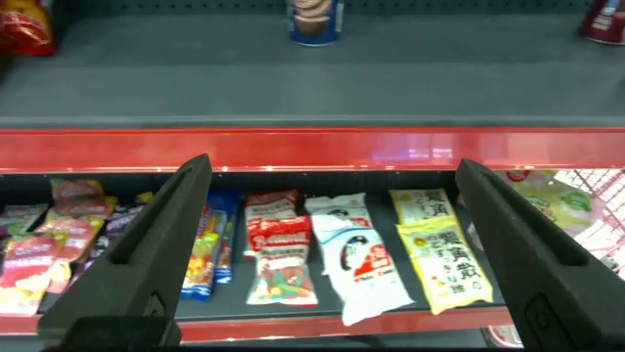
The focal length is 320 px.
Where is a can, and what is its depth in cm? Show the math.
Location: (315, 15)
Opposite edges: (289, 22), (341, 22)
Size in pixels = 341 - 289 = 52 px
Actual size ~ 6.2 cm
Depth = focal length * actual size / size in pixels = 320 * 6.2 / 52 = 38.2 cm
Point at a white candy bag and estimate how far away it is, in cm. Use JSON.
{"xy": [365, 280], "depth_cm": 55.1}
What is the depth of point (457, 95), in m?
0.312
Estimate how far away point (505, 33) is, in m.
0.431
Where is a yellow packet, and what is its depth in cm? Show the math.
Location: (454, 280)
Opposite edges: (428, 219), (464, 305)
Size in pixels = sqrt((464 - 428)**2 + (305 - 219)**2) = 93 px
Actual size ~ 17.5 cm
Depth = focal length * actual size / size in pixels = 320 * 17.5 / 93 = 60.2 cm
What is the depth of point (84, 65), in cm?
35.7
